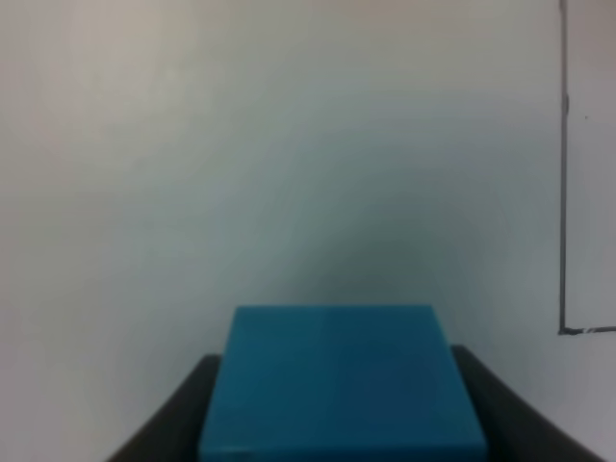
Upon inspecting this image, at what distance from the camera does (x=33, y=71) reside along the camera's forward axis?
202 mm

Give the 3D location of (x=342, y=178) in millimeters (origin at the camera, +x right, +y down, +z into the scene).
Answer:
(14, -22, 223)

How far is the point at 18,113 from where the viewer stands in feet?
0.679

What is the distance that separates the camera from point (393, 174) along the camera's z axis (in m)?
0.226

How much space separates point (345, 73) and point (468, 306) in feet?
0.350

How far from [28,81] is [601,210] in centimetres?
22.6

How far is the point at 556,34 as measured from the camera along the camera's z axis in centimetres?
22.5

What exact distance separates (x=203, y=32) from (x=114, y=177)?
0.061 metres

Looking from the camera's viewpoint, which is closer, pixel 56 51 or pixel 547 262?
pixel 56 51

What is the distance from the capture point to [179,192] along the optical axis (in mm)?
214

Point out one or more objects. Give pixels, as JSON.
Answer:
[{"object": "teal-blue cube", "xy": [337, 380]}]

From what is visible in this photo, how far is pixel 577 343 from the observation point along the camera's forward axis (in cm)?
24.7

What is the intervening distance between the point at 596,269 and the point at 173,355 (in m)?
0.177

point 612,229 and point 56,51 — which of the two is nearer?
point 56,51

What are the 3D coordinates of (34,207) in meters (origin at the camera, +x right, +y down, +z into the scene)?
(-0.096, -0.010, 0.208)

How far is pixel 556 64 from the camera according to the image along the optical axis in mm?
227

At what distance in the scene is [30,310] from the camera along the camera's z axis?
213 millimetres
